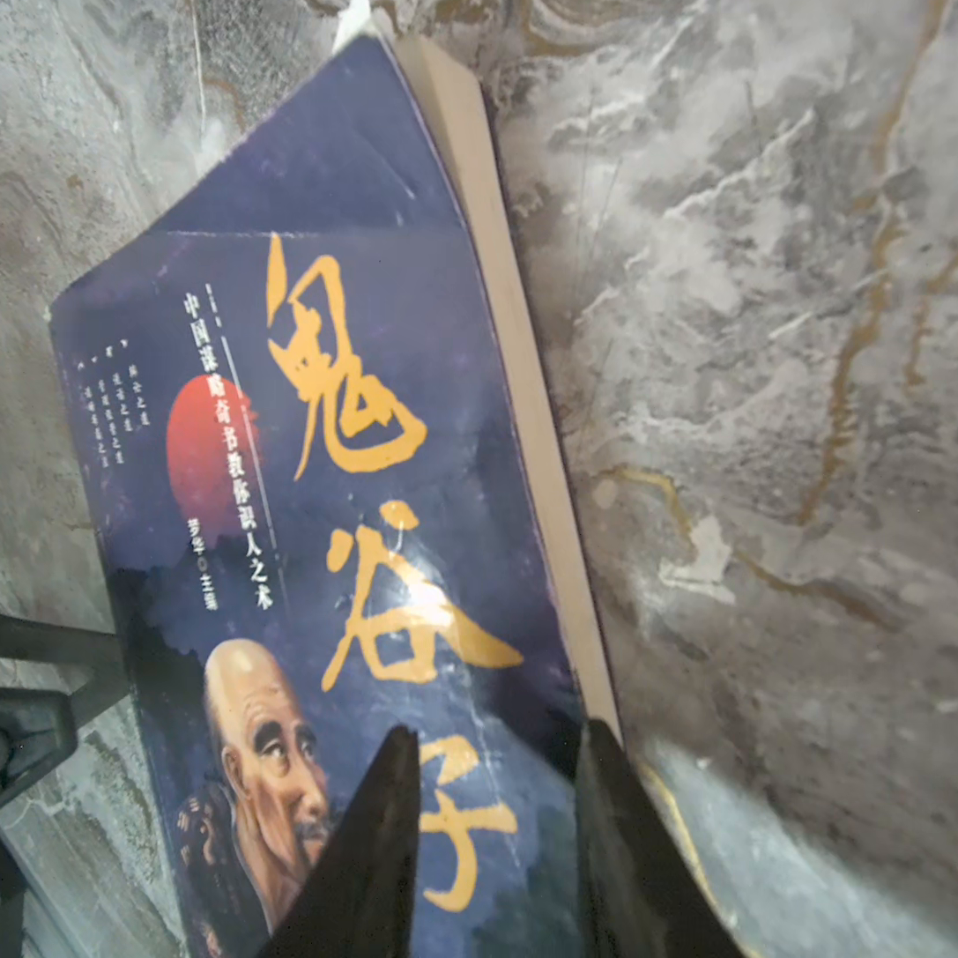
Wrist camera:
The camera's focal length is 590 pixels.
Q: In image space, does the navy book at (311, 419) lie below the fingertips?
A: No.
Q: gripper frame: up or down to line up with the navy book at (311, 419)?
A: Up.
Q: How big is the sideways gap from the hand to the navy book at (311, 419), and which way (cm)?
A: 3.9 cm left.
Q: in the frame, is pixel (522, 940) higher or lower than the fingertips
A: Lower.
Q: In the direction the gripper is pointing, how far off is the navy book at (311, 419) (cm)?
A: 4.1 cm.
